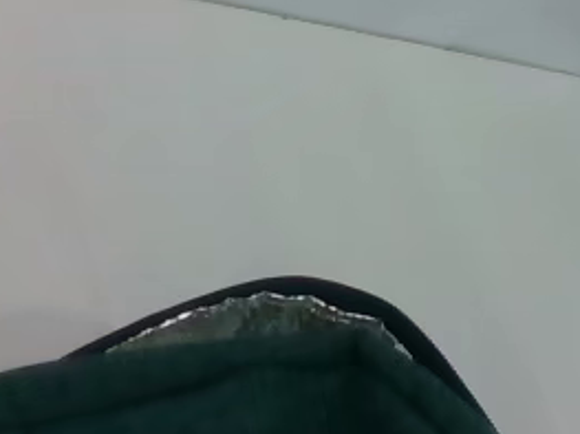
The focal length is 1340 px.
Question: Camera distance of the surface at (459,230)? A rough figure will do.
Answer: 28 inches.

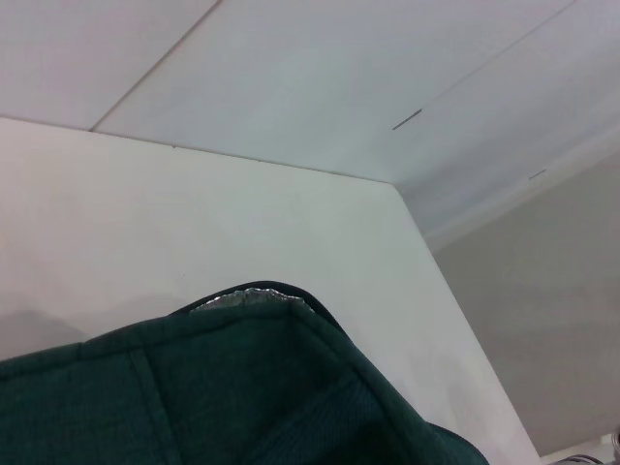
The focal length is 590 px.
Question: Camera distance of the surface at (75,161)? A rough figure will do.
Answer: 18 inches.

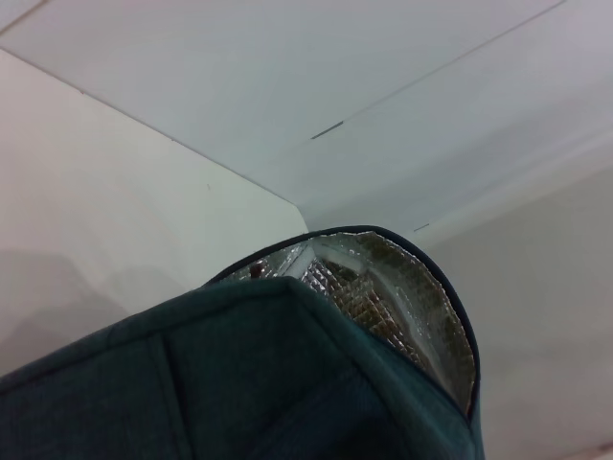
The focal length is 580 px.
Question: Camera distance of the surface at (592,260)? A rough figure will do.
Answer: 58 inches.

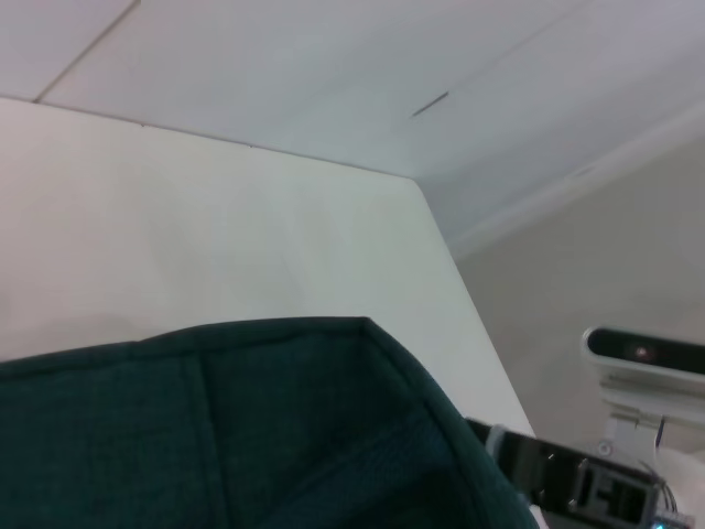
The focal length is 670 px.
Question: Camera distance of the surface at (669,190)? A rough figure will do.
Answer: 57 inches.

